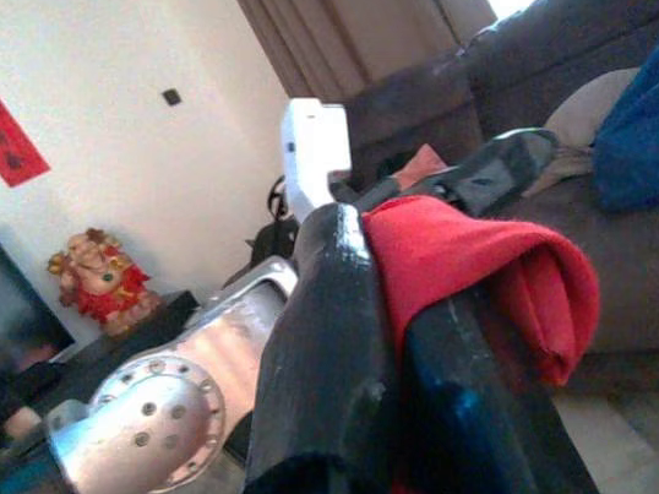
[request] Give me the range from the camera to the point at (617, 131).
[reply] 37 inches
[request] What distance is there between the cloth at (468, 254) and the point at (655, 162)?
[reply] 40 inches
[request] Any idea how far the point at (92, 465) is from the point at (518, 248)?
[reply] 9 inches
[request] Is it the case that the point at (655, 162) is closer to the camera than the point at (92, 465)? (Y/N)
[reply] N
[request] Find the distance between the point at (98, 401) and the camera.
[reply] 9 inches
